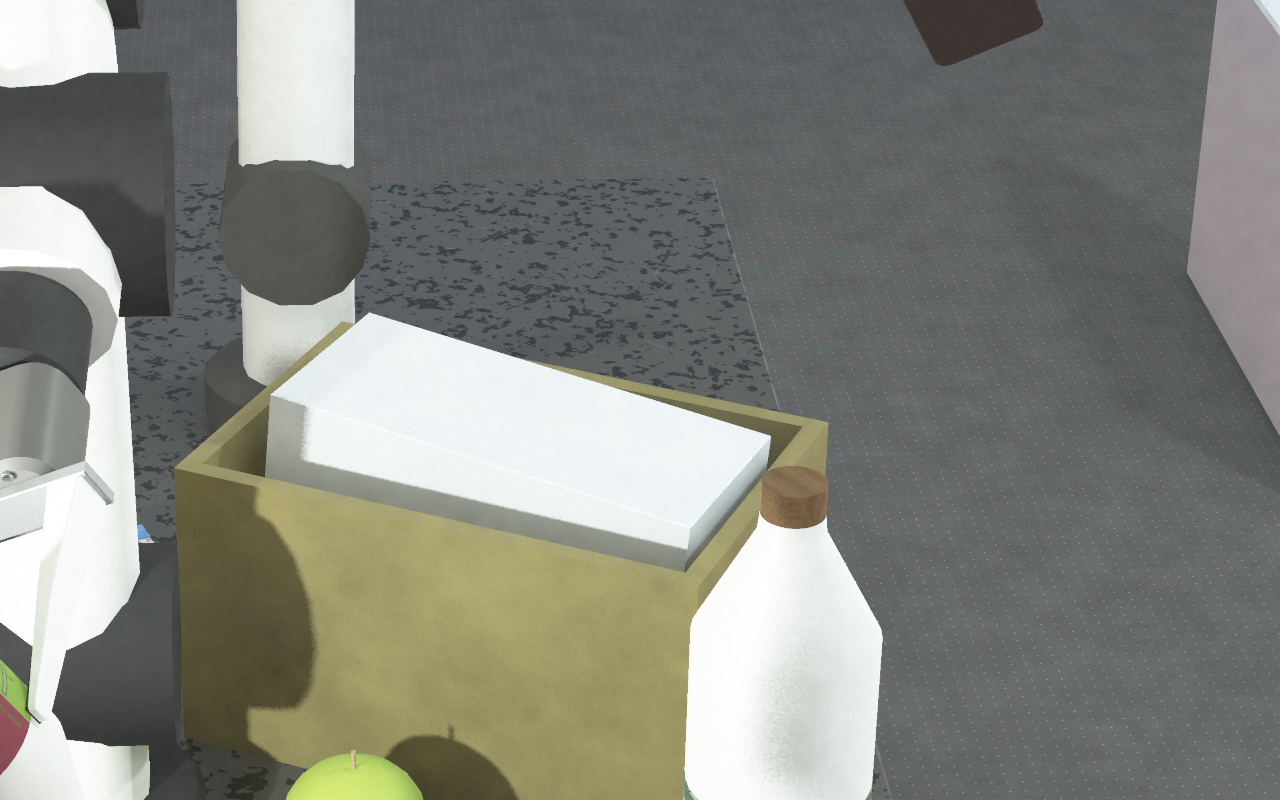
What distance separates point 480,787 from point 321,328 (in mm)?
455

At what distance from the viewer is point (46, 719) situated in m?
1.230

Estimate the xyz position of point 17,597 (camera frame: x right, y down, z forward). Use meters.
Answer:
(-0.306, 0.097, 1.666)

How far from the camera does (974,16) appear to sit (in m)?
2.189

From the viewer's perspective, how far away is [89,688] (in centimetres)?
168.8

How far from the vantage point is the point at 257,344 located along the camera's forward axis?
2.185 m

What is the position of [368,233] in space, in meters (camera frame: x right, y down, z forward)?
(-0.171, -0.105, 2.125)

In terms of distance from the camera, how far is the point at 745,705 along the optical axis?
1.521 m

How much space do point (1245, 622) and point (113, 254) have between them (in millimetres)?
2114

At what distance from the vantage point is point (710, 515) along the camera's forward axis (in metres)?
1.778

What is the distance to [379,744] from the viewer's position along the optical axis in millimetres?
1831

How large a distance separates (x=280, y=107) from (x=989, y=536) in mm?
1512

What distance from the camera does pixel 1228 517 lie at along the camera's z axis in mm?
3509

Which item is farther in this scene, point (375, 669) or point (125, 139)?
point (375, 669)

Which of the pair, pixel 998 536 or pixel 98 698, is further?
pixel 998 536

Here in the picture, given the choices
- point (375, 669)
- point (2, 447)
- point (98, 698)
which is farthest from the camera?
point (375, 669)

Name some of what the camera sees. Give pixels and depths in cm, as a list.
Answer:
- box (508,446): 180.2 cm

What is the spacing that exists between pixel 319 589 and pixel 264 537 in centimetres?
4.0
